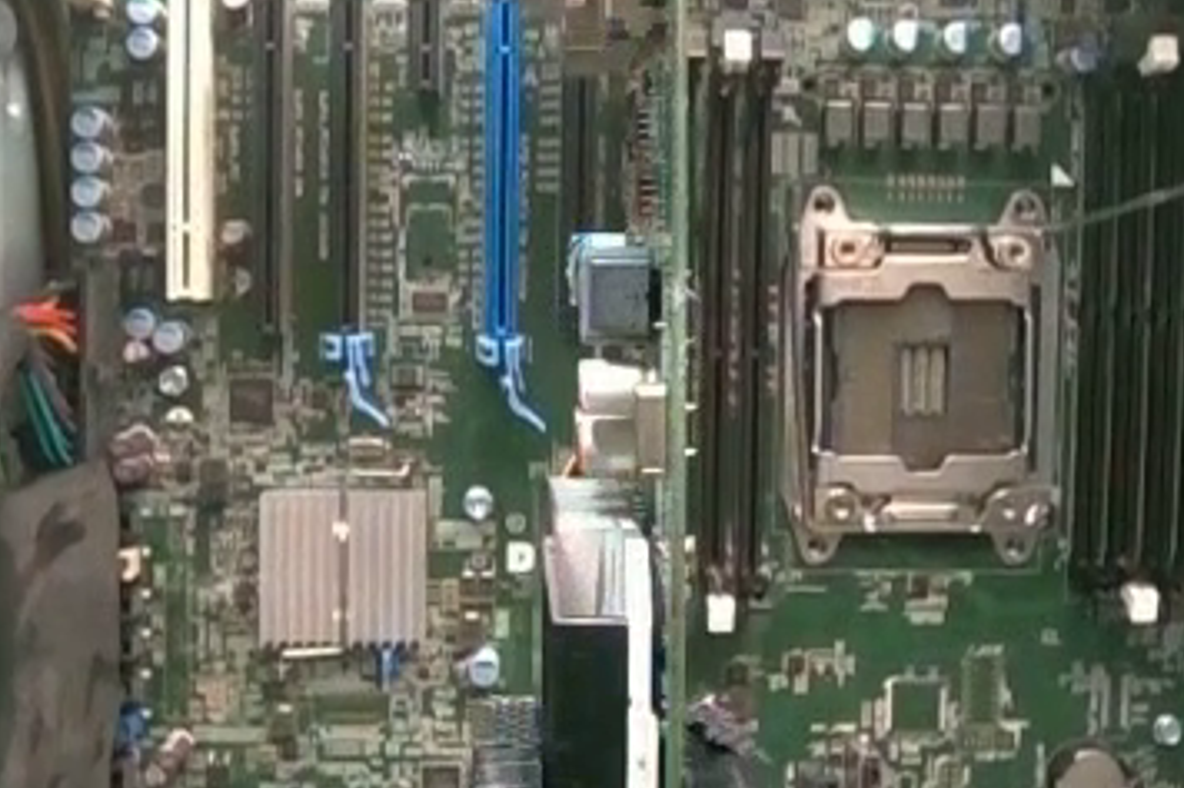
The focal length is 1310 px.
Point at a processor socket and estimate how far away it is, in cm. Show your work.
Location: (926, 324)
Endpoints: (922, 227), (922, 533)
Size in pixels = 533 - 227 = 306 px
True size ≈ 8.4 cm
Distance = focal length × true size / size in pixels = 1310 × 8.4 / 306 = 36.0 cm
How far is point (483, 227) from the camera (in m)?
0.353
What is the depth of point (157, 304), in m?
0.349
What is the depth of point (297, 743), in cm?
35.8
